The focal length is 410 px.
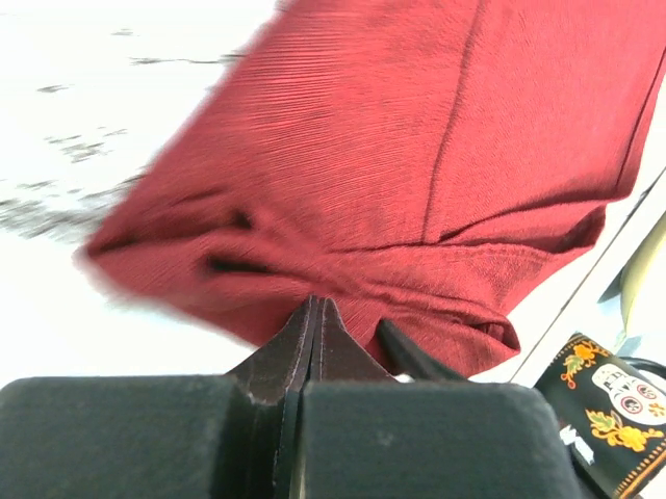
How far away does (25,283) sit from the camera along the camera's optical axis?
0.349 feet

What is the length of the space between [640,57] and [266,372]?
0.24 metres

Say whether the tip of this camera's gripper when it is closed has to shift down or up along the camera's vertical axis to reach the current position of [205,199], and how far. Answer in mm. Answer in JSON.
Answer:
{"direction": "up", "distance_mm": 35}

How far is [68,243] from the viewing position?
10.7cm

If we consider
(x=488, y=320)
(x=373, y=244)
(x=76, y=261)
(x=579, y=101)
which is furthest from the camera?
(x=488, y=320)

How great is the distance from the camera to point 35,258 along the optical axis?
10.5 centimetres

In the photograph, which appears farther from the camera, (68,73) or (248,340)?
(248,340)

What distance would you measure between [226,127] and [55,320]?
0.07 metres

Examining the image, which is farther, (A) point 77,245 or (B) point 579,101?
(B) point 579,101

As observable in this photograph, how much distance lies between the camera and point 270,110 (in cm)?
11.6

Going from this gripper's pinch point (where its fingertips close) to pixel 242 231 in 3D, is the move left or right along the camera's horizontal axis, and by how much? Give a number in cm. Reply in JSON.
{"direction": "left", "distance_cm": 2.3}

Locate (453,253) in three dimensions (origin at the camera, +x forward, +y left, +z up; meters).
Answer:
(0.195, -0.056, 0.001)

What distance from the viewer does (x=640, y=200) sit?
318 mm

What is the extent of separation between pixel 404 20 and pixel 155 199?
0.09 m

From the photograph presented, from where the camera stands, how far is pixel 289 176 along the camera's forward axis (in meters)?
0.13

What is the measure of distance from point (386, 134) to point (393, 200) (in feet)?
0.09

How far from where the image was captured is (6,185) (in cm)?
9.3

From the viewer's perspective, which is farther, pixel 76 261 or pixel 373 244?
pixel 373 244

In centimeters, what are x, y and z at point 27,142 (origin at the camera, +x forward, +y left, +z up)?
(9.1, 7.0, 2.5)

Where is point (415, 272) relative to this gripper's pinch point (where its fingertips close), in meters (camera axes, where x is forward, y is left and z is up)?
(0.038, -0.043, 0.010)

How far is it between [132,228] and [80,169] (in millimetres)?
20

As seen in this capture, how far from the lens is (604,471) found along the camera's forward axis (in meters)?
0.33

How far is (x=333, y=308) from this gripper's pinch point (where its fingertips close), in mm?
19

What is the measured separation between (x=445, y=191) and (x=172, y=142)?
11.4 cm

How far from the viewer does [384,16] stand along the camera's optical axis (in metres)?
0.12

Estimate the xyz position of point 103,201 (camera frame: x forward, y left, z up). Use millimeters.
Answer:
(106, 61, 14)

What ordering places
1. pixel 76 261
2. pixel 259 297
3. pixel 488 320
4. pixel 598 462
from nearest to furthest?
1. pixel 76 261
2. pixel 259 297
3. pixel 488 320
4. pixel 598 462
